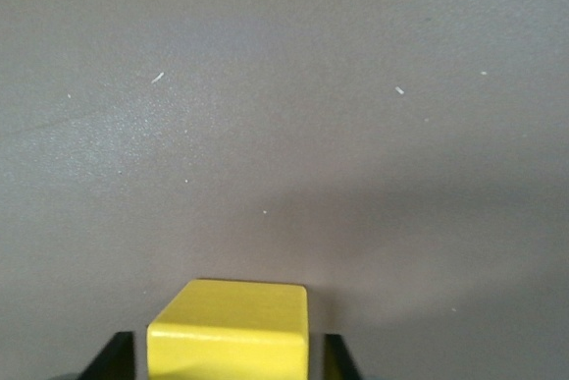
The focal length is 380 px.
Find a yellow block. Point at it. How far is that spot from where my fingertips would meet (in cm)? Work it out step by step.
Where the fingertips would meet: at (232, 349), depth ~ 16.4 cm
Yellow block: at (228, 344), depth ~ 11.0 cm
Forward = object depth - fingertip depth = 11.0 - 16.4 = -5.4 cm
Right of the fingertips ~ 0.2 cm
Down from the fingertips ~ -2.1 cm
Straight-line distance = sqrt(forward**2 + right**2 + down**2) = sqrt((-5.4)**2 + 0.2**2 + (-2.1)**2) = 5.8 cm
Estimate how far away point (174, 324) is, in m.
0.117
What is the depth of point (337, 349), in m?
0.136
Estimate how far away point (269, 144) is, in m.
0.151
